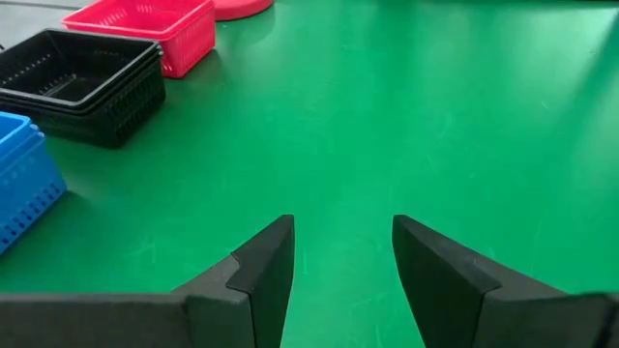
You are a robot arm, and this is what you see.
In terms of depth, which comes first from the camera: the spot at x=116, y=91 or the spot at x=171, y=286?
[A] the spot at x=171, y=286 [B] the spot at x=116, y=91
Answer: [A] the spot at x=171, y=286
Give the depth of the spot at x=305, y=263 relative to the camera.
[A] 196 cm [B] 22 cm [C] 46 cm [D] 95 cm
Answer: [B] 22 cm
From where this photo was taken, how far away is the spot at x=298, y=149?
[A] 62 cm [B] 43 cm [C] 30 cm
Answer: [C] 30 cm
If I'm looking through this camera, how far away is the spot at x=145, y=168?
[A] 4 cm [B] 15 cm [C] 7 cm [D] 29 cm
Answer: [D] 29 cm
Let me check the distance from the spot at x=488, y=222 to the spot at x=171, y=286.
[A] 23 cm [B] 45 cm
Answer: [A] 23 cm
